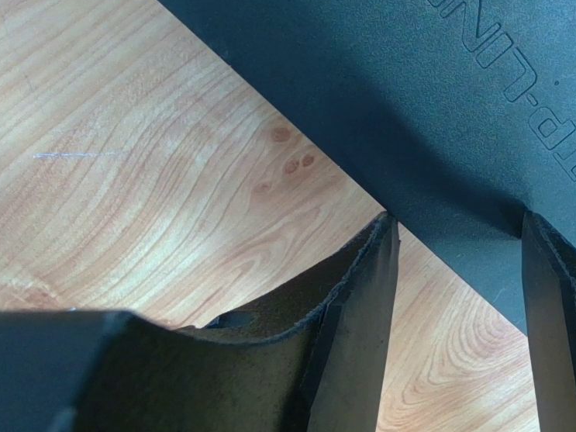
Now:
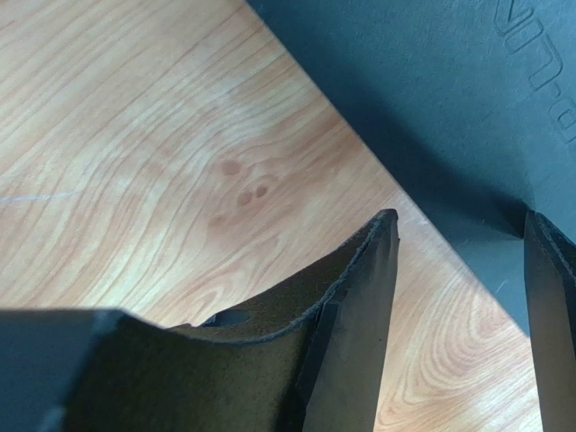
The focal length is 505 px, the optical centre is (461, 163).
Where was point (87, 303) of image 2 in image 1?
[124, 266]
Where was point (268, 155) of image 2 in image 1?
hidden
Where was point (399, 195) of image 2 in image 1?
hidden
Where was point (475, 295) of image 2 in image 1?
hidden
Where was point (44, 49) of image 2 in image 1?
[106, 2]
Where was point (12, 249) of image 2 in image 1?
[55, 206]
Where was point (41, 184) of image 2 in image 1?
[90, 141]
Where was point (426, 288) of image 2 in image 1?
hidden
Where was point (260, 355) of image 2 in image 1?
on the gripper
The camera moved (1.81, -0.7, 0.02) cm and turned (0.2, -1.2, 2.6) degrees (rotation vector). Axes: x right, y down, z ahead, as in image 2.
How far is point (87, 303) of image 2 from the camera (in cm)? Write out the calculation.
Match in image 1: (124, 266)
Lens distortion: too large to triangulate
Estimated depth: about 15.7 cm
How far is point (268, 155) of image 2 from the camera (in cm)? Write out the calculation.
Match in image 1: hidden, so can't triangulate
Estimated depth: about 15.2 cm
